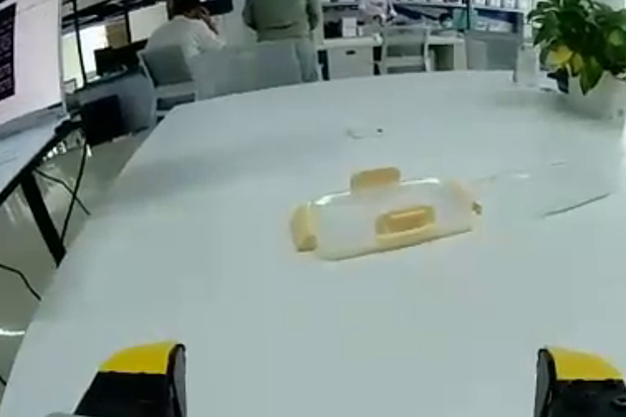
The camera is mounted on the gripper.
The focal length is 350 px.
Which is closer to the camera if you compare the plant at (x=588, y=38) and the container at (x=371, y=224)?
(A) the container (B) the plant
A
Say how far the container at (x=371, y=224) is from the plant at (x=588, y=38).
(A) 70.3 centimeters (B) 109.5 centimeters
A
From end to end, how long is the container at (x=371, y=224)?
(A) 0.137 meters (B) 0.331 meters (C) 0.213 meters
C
